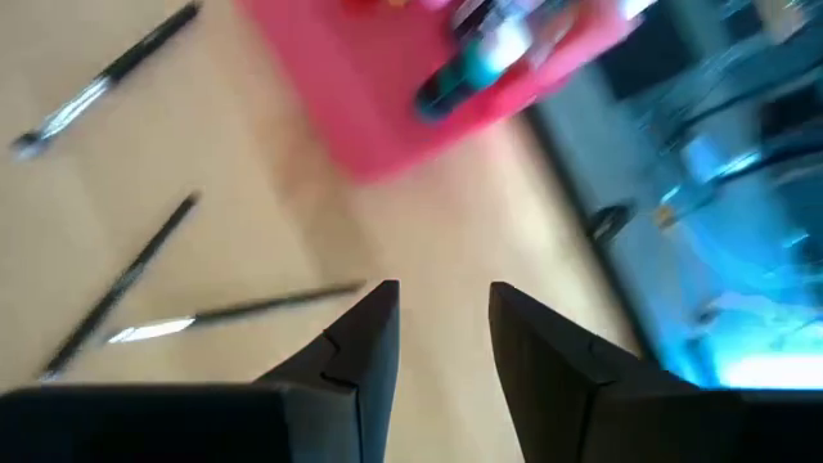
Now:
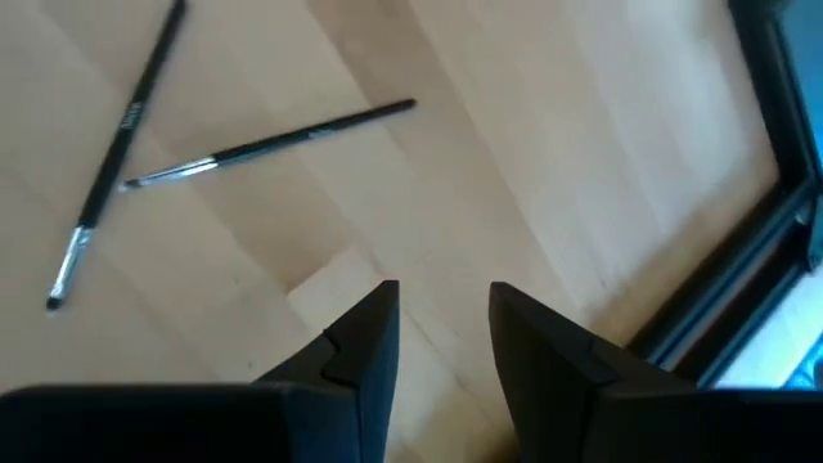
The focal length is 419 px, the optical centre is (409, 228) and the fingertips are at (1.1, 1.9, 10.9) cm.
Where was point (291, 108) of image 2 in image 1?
[260, 279]
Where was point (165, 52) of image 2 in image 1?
[165, 236]
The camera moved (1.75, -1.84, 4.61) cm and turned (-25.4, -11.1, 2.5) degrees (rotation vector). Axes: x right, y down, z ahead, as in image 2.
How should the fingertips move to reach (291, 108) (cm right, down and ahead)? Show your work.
Same point in image 1: (260, 279)
Lens distortion: small
Corrected for the turn = (260, 279) rotated by (25.4, 11.1, -2.5) degrees = (342, 95)
Shift in x = 342 - 291 = 51 px
Pixels from centre = 342 - 409 = -67 px
Depth = (focal length * move right - pixels from centre * move ahead) / shift = (419 * 1.75 - (-67) * 4.61) / 51 = (733.25 - (-308.87)) / 51 = 1042.12 / 51 = 20.4 cm
Right of the camera = (x - centre x) * depth / focal length = (291 - 409) * 20.4 / 419 = -5.7 cm
Down from the camera = (y - centre y) * depth / focal length = (108 - 228) * 20.4 / 419 = -5.8 cm
Offset = (right, down, depth) - fingertips = (-5.7, -5.8, 20.4) - (1.1, 1.9, 10.9) = (-6.8, -7.7, 9.5) cm
If I closed now, would that point be between the fingertips? no
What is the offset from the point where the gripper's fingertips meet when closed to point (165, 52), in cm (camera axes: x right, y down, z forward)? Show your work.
Same point in image 1: (165, 236)
Lens distortion: small
Corrected for the turn = (165, 236) rotated by (25.4, 11.1, -2.5) degrees = (246, 56)
Shift in x = 246 - 165 = 81 px
Pixels from centre = 246 - 409 = -163 px
Depth = (focal length * move right - pixels from centre * move ahead) / shift = (419 * 1.75 - (-163) * 4.61) / 81 = (733.25 - (-751.43)) / 81 = 1484.68 / 81 = 18.3 cm
Right of the camera ~ -10.8 cm
Down from the camera ~ -7.8 cm
Offset = (right, down, depth) - fingertips = (-10.8, -7.8, 18.3) - (1.1, 1.9, 10.9) = (-11.9, -9.7, 7.4) cm
If I closed now, would that point be between the fingertips? no
